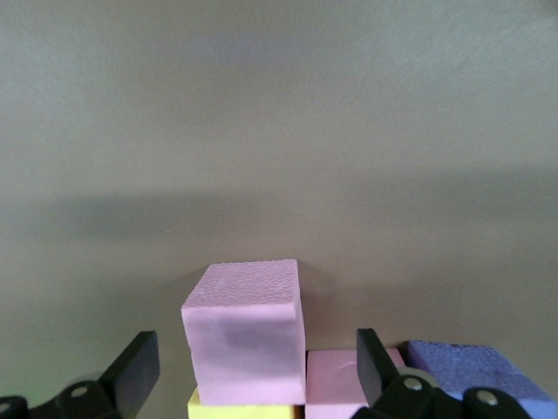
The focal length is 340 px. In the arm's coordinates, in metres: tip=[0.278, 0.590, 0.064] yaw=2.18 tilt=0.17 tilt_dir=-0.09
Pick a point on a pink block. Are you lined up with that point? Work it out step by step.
Pink block: pixel (334, 390)
Going straight down, the gripper lands at: (260, 326)
Error right in the picture ≈ 0.038 m
Error up in the picture ≈ -0.052 m
Picture right, in the arm's axes = (cos(yaw), sin(yaw)) = (cos(2.18), sin(2.18)) = (-0.572, 0.820)
Picture up, in the arm's axes = (-sin(yaw), cos(yaw)) = (-0.820, -0.572)
Move = error right * picture right + error up * picture up = 0.038 * (-0.572, 0.820) + (-0.052) * (-0.820, -0.572) = (0.021, 0.061) m
New position = tip + move = (0.278, 0.590) + (0.021, 0.061) = (0.299, 0.651) m
Length of the move = sqrt(0.021^2 + 0.061^2) = 0.065 m
Lined up (within 0.02 m)? 0.065 >= 0.02, so no
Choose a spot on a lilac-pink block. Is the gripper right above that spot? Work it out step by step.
Lilac-pink block: pixel (242, 310)
Going straight down, the gripper lands at: (260, 326)
Error right in the picture ≈ -0.009 m
Error up in the picture ≈ 0.009 m
Picture right, in the arm's axes = (cos(yaw), sin(yaw)) = (cos(2.18), sin(2.18)) = (-0.572, 0.820)
Picture up, in the arm's axes = (-sin(yaw), cos(yaw)) = (-0.820, -0.572)
Move = error right * picture right + error up * picture up = -0.009 * (-0.572, 0.820) + 0.009 * (-0.820, -0.572) = (-0.002, -0.013) m
New position = tip + move = (0.278, 0.590) + (-0.002, -0.013) = (0.276, 0.577) m
Length of the move = sqrt((-0.002)^2 + (-0.013)^2) = 0.013 m
Lined up (within 0.02 m)? 0.013 < 0.02, so yes
